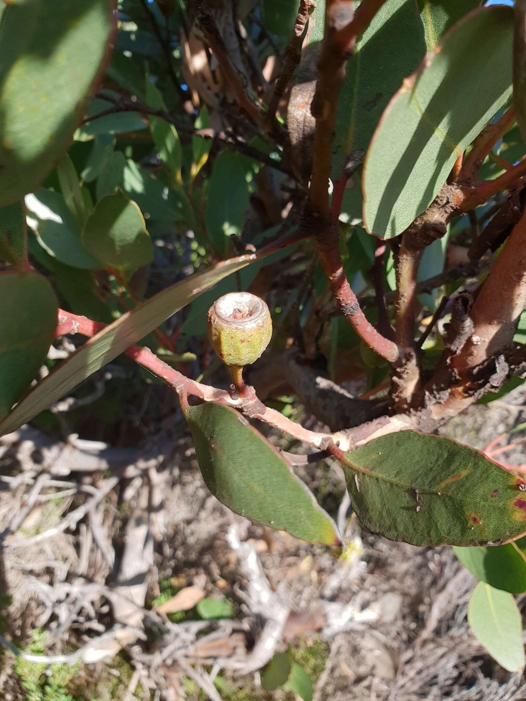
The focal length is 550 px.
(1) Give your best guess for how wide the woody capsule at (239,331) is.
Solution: 14mm
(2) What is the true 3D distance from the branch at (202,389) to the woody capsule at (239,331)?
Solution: 26mm
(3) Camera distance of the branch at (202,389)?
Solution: 141mm
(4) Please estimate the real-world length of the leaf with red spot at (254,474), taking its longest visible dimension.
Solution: 46mm
